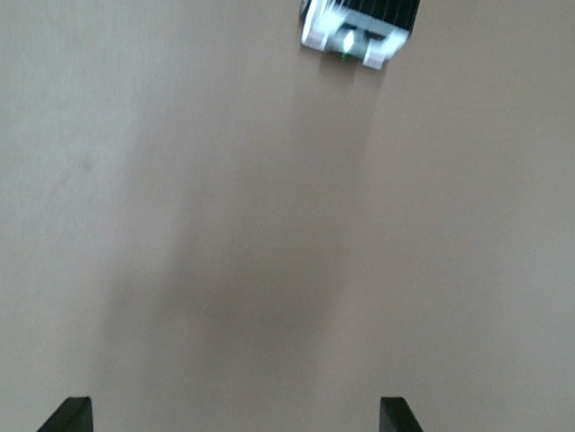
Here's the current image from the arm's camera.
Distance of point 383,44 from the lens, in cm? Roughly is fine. 26cm
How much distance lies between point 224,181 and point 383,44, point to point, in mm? 114mm
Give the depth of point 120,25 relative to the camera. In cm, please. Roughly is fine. 25cm
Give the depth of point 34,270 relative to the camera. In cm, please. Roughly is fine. 26cm
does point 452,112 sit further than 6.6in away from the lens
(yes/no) Yes
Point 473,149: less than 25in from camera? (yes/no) Yes
